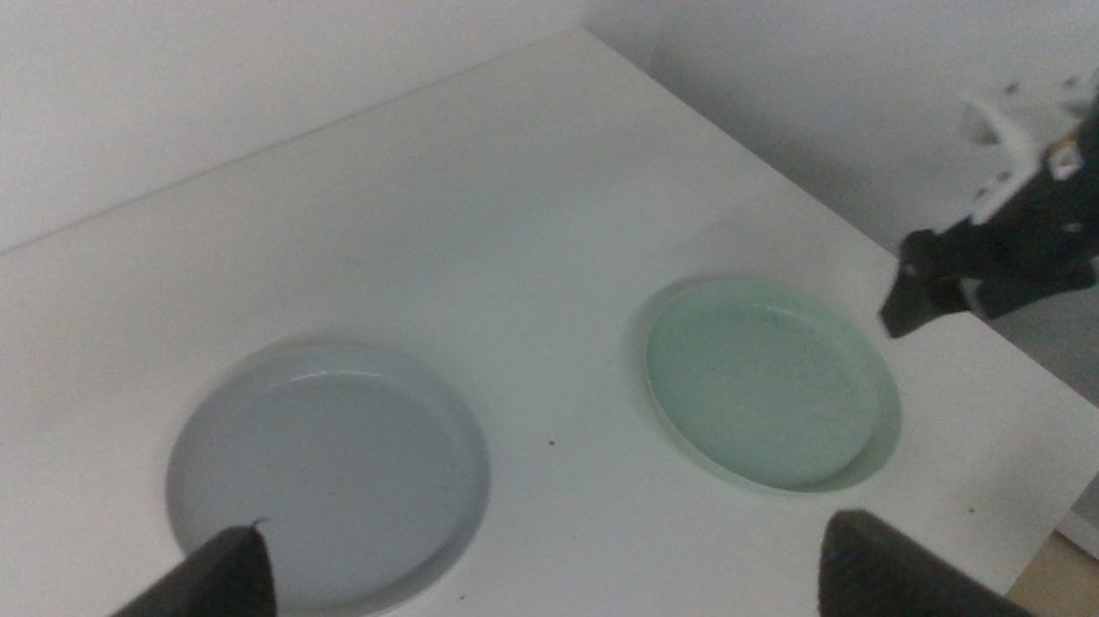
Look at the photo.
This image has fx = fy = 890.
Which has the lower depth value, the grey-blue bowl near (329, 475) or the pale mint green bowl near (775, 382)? Of the grey-blue bowl near (329, 475) and the pale mint green bowl near (775, 382), the one in front from the camera's view is the grey-blue bowl.
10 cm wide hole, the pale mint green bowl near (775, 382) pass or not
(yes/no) no
